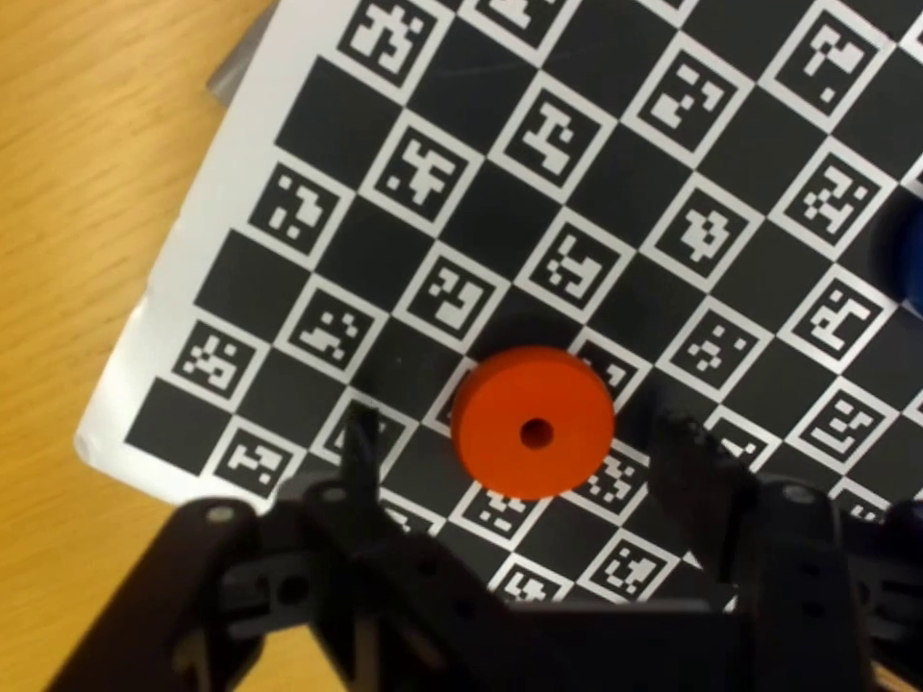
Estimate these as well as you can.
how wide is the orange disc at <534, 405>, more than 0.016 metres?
Yep
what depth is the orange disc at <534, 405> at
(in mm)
About 156 millimetres
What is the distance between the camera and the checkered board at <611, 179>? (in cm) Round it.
About 15 centimetres
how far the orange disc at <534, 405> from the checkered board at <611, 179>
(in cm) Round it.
About 5 centimetres
